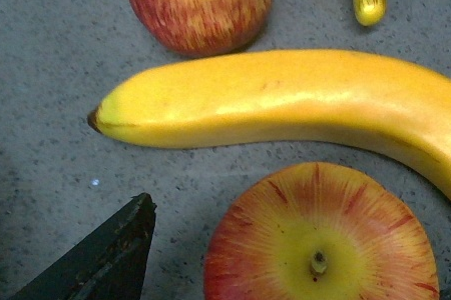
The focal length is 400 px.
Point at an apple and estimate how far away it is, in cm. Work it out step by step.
Pixel: (321, 262)
Edge pixels: (205, 256), (433, 256)
Span in pixels = 433 - 205 = 228 px
Actual span ≈ 5.8 cm
Distance = focal length × actual span / span in pixels = 400 × 5.8 / 228 = 10.2 cm
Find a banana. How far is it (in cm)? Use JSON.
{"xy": [385, 105], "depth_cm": 15.2}
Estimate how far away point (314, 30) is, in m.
0.215
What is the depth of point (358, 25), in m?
0.217
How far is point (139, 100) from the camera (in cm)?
16.1
